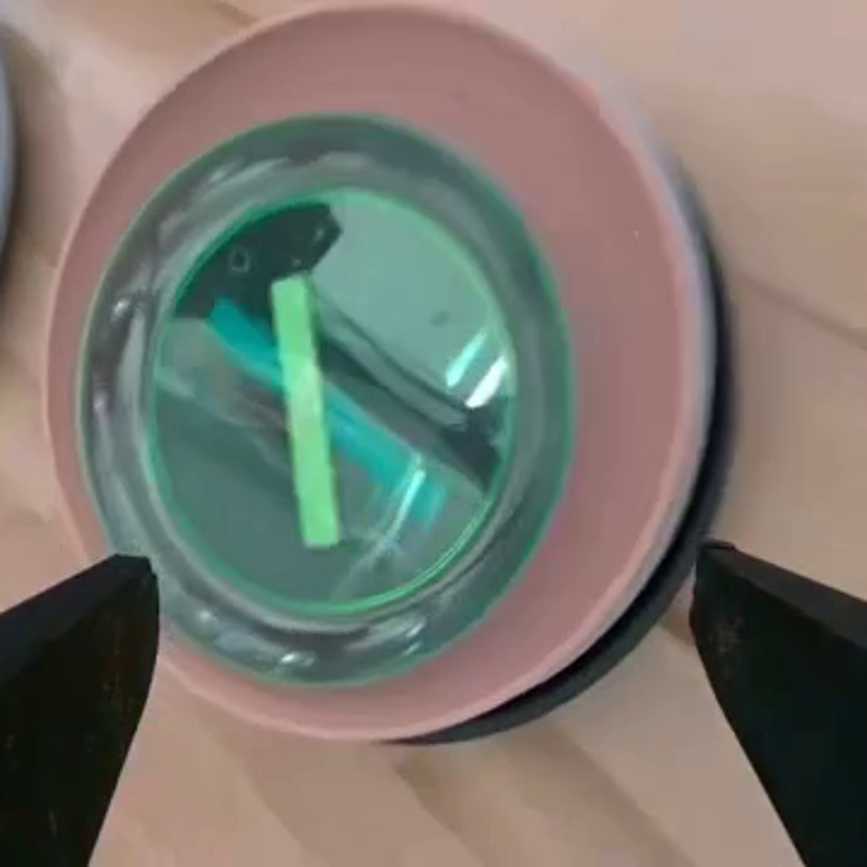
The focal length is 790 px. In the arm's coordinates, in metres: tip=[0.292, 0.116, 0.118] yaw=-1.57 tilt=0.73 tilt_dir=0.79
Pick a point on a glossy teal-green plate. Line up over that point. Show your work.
Glossy teal-green plate: pixel (319, 384)
Where the gripper would land: (598, 561)
Error right in the image ≈ -0.078 m
Error up in the image ≈ 0.049 m
Image right, in the arm's axes = (cos(yaw), sin(yaw)) = (cos(-1.57), sin(-1.57)) = (0.001, -1.000)
Image up, in the arm's axes = (-sin(yaw), cos(yaw)) = (1.000, 0.001)
Move = error right × image right + error up × image up = -0.078 × (0.001, -1.000) + 0.049 × (1.000, 0.001) = (0.049, 0.078) m
Goal = tip + move = (0.292, 0.116) + (0.049, 0.078) = (0.341, 0.194) m
Length of the move = √(0.049² + 0.078²) = 0.092 m
Already lined up (within 0.02 m)? 0.092 ≥ 0.02, so no
